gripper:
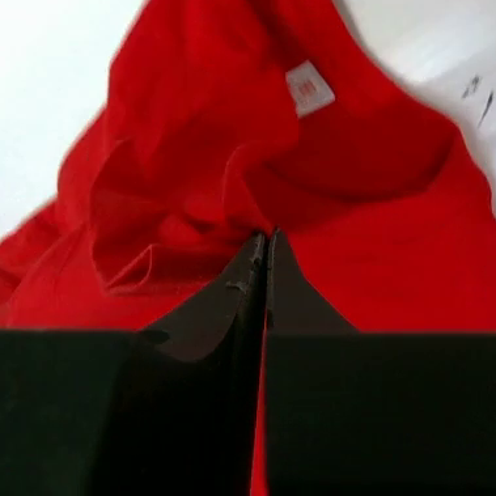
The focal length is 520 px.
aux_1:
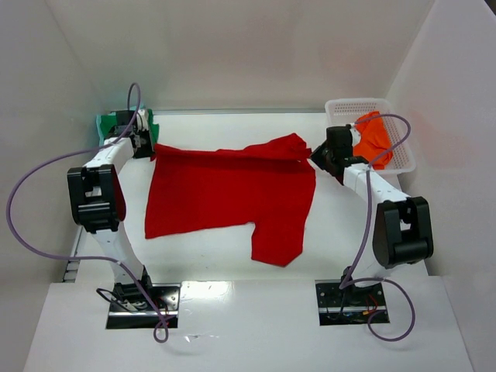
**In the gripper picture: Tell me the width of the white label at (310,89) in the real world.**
18mm

